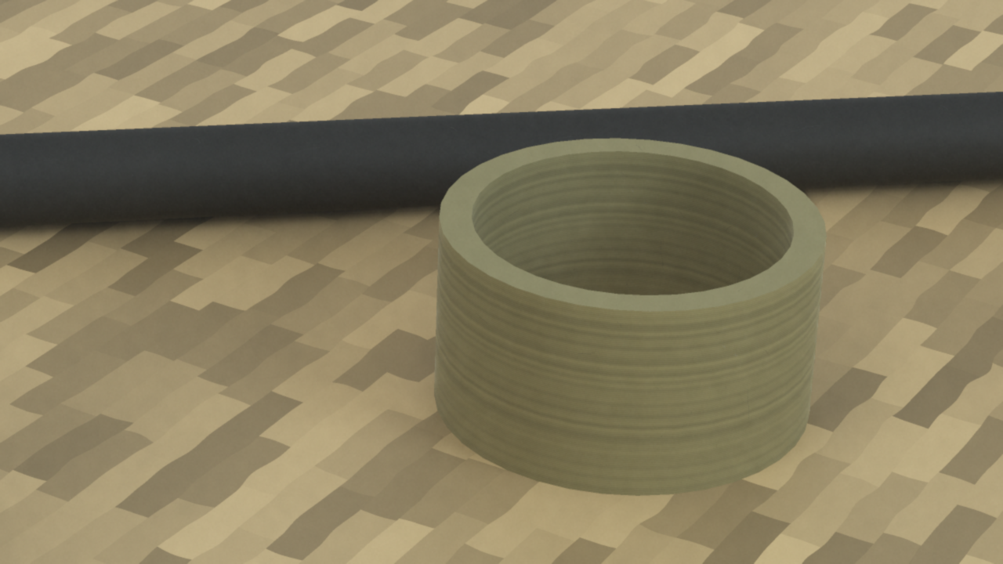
Straight-line distance, the surface at (41,224) to the surface at (301,457): 132 mm.
Going straight from the surface at (973,401) to the surface at (717,224) covers 76 mm.
As for the surface at (544,341) and the surface at (41,224), the farther away is the surface at (41,224).
The segment joining the surface at (613,279) and the surface at (561,189) has a length of 30 mm.
The camera sees the surface at (561,189) at a depth of 725 mm.
